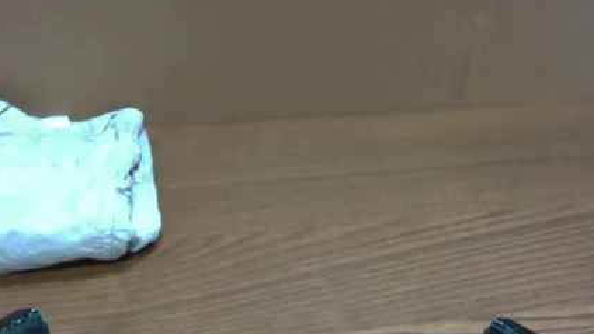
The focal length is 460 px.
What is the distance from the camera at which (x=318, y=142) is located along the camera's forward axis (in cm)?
56.6

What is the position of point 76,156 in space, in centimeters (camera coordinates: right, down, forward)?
(-22.4, -1.1, 44.9)

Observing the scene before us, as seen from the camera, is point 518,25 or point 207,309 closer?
point 207,309

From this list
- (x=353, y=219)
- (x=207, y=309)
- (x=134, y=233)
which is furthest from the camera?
(x=353, y=219)

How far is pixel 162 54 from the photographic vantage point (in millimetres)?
555

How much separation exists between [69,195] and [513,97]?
606mm

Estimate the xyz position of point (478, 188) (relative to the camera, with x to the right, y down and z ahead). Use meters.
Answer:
(0.185, 0.023, 0.479)

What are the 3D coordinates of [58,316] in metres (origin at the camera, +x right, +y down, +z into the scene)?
(-0.171, 0.107, 0.312)

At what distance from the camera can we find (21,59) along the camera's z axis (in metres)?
0.527

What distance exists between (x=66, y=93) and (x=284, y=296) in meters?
0.405

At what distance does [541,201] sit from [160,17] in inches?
18.05

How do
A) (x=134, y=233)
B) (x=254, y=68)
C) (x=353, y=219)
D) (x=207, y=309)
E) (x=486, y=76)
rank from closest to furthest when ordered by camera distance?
(x=207, y=309)
(x=134, y=233)
(x=353, y=219)
(x=254, y=68)
(x=486, y=76)

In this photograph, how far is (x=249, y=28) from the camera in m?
0.559

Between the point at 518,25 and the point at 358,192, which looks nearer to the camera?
the point at 358,192

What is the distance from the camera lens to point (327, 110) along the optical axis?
2.086ft

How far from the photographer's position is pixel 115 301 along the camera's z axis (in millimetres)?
327

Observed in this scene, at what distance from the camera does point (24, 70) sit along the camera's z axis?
535mm

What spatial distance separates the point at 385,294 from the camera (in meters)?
0.342

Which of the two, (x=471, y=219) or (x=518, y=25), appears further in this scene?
(x=518, y=25)

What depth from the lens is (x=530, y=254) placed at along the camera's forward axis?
0.387 metres

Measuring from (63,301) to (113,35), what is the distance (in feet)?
1.098

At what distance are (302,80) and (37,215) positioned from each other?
0.371 m

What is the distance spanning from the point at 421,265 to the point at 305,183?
0.511ft
